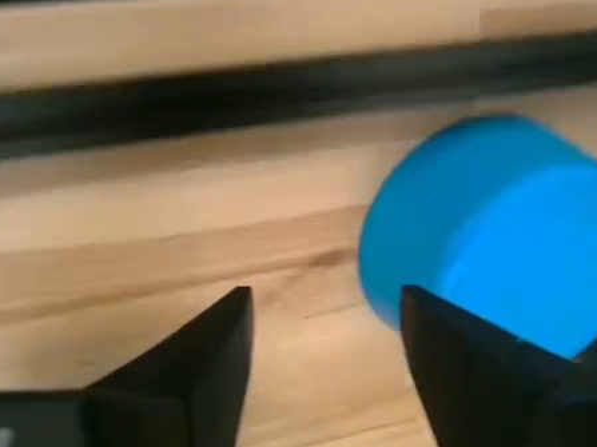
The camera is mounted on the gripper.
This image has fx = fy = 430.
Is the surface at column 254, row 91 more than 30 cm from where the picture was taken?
no

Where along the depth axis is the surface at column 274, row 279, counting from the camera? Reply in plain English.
Close to 18.5 cm.

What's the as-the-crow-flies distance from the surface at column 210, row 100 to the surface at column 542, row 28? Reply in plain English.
approx 13.0 cm

